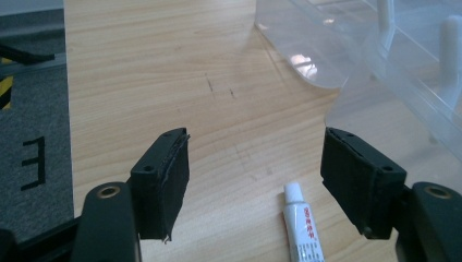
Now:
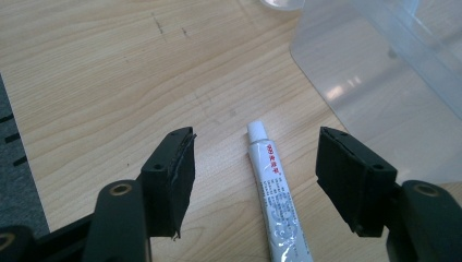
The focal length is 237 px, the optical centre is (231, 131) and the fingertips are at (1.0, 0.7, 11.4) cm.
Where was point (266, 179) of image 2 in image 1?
[302, 242]
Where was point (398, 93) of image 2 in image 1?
[428, 175]
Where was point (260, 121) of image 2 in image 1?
[298, 184]
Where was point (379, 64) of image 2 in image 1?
[411, 144]
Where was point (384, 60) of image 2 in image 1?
[416, 141]
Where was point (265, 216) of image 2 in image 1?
out of view
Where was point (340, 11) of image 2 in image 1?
[378, 95]
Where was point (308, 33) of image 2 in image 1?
[346, 109]
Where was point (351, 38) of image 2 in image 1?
[387, 119]
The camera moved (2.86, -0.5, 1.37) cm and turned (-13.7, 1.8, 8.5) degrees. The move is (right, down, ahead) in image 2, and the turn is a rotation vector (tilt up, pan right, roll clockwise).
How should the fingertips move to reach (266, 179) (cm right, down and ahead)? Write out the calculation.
Same point in image 1: (302, 242)
Lens distortion: small
Corrected for the turn = (302, 242) rotated by (13.7, -1.8, -8.5) degrees = (300, 168)
Shift in x = 300 - 266 = 34 px
Pixels from centre = 300 - 231 = 69 px
Depth = (focal length * move right - pixels from centre * move ahead) / shift = (237 * 2.86 - 69 * 1.37) / 34 = (677.82 - 94.53) / 34 = 583.29 / 34 = 17.2 cm
Right of the camera = (x - centre x) * depth / focal length = (266 - 231) * 17.2 / 237 = 2.5 cm
Down from the camera = (y - centre y) * depth / focal length = (179 - 131) * 17.2 / 237 = 3.5 cm
From the fingertips = (right, down, depth) - fingertips = (2.5, 3.5, 17.2) - (1.0, 0.7, 11.4) = (1.5, 2.8, 5.8) cm
Is that point where the fingertips would close? no
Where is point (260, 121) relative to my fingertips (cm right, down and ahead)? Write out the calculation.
Same point in image 1: (298, 184)
Lens distortion: small
Corrected for the turn = (298, 184) rotated by (13.7, -1.8, -8.5) degrees = (292, 117)
Shift in x = 292 - 260 = 32 px
Pixels from centre = 292 - 231 = 61 px
Depth = (focal length * move right - pixels from centre * move ahead) / shift = (237 * 2.86 - 61 * 1.37) / 32 = (677.82 - 83.57) / 32 = 594.25 / 32 = 18.6 cm
Right of the camera = (x - centre x) * depth / focal length = (260 - 231) * 18.6 / 237 = 2.3 cm
Down from the camera = (y - centre y) * depth / focal length = (121 - 131) * 18.6 / 237 = -0.8 cm
From the fingertips = (right, down, depth) - fingertips = (2.3, -0.8, 18.6) - (1.0, 0.7, 11.4) = (1.3, -1.5, 7.2) cm
Is that point where the fingertips would close? no
